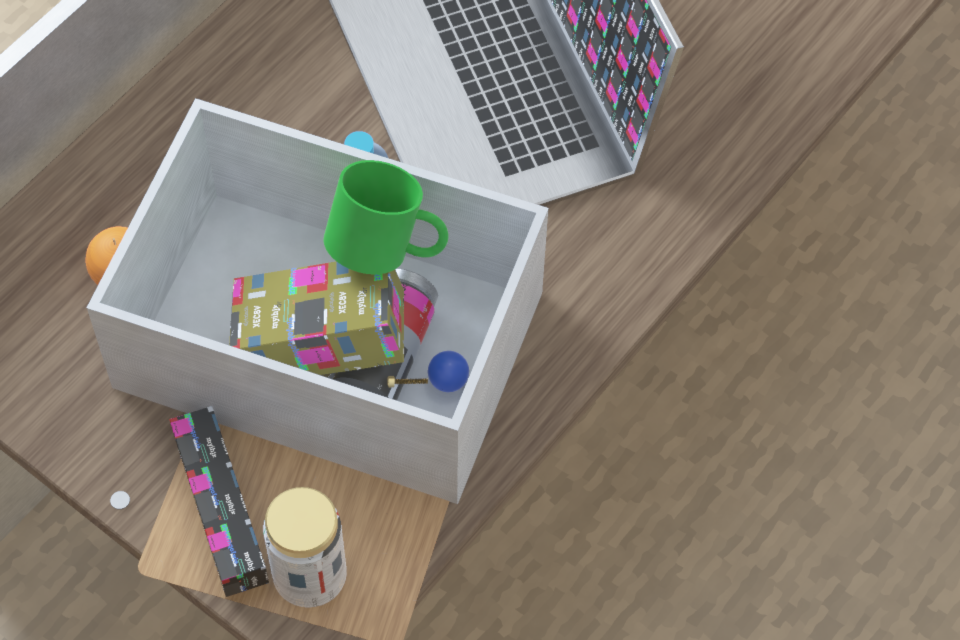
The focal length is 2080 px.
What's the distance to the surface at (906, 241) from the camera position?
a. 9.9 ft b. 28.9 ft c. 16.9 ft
a
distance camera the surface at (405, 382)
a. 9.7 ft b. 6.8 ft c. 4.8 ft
b
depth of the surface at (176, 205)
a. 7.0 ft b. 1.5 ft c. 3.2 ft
a
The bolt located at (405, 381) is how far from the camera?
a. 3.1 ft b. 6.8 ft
b
